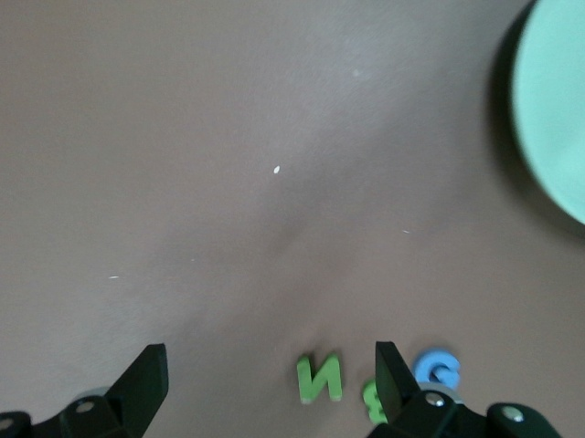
**Which way should the green plate @ (549, 64) slide to reach the nearer side edge of the photo, left or right?**
right

**If I add a logo on one half, which half keeps it off the part of the green plate @ (549, 64), right or left?**
left

